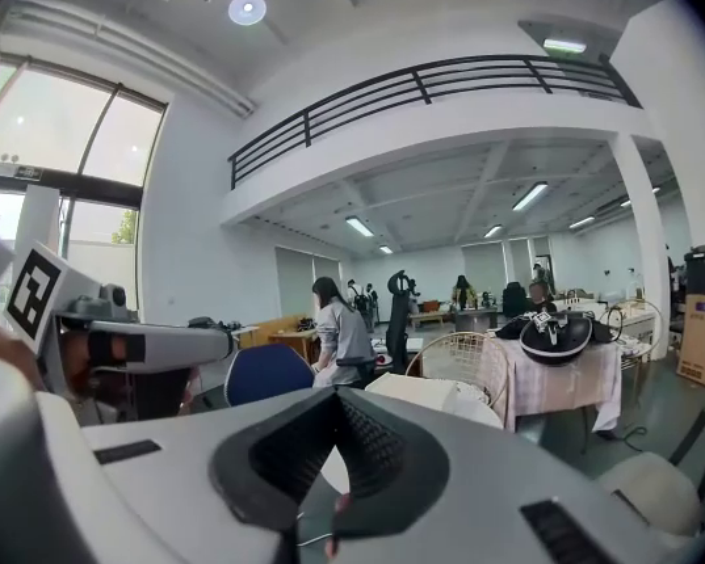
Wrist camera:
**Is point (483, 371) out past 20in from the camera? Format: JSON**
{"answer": true}

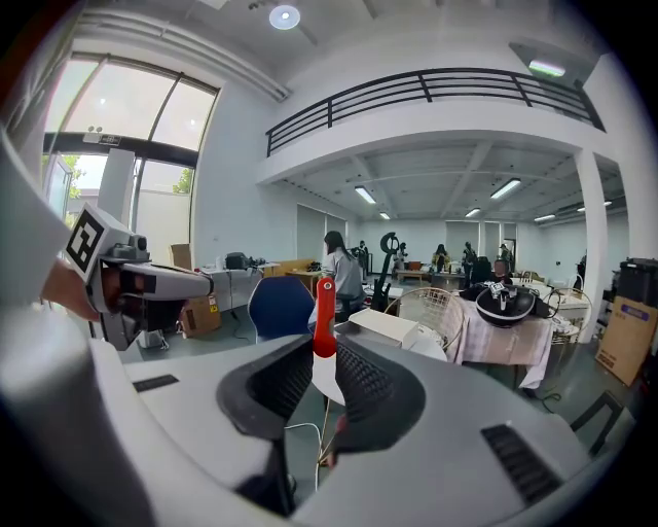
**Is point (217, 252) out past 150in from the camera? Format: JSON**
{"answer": false}

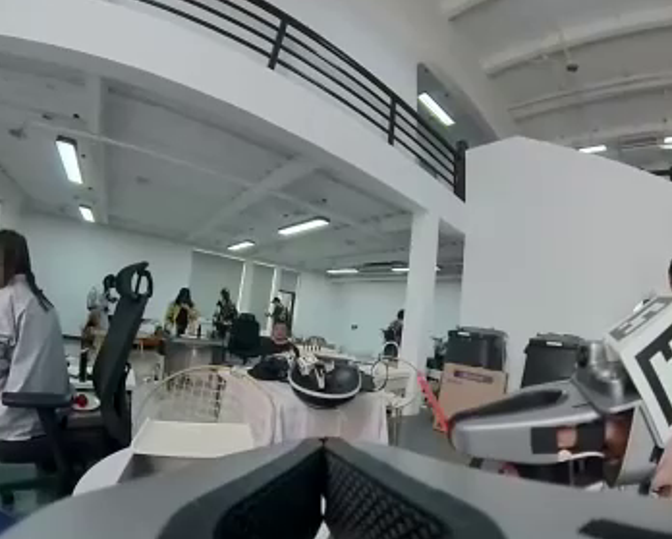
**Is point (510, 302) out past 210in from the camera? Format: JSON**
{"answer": false}

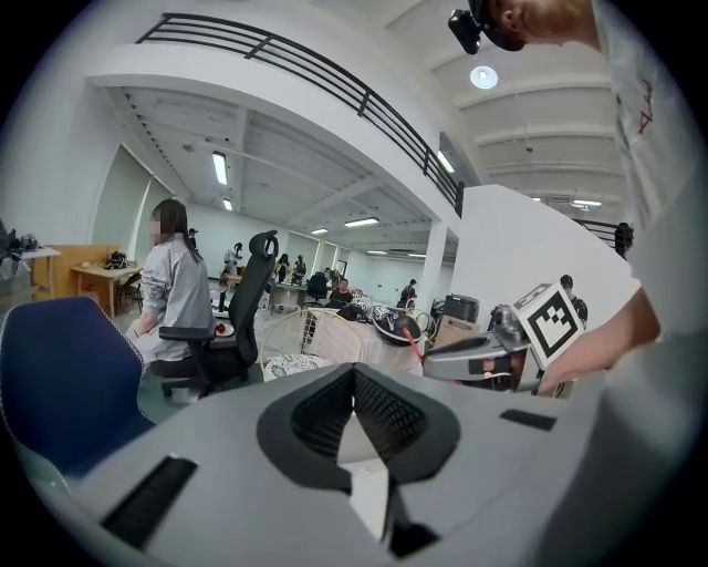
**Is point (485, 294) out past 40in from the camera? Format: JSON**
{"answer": true}

